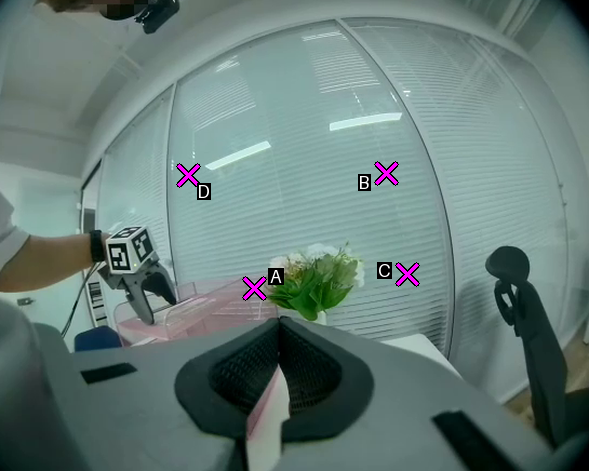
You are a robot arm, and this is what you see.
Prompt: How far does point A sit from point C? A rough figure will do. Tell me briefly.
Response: Approximately 49 cm.

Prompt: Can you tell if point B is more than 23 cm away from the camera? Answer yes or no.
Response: Yes.

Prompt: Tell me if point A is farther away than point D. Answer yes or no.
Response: No.

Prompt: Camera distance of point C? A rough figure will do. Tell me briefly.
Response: Roughly 45 cm.

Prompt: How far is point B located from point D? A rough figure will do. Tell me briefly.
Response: roughly 79 cm

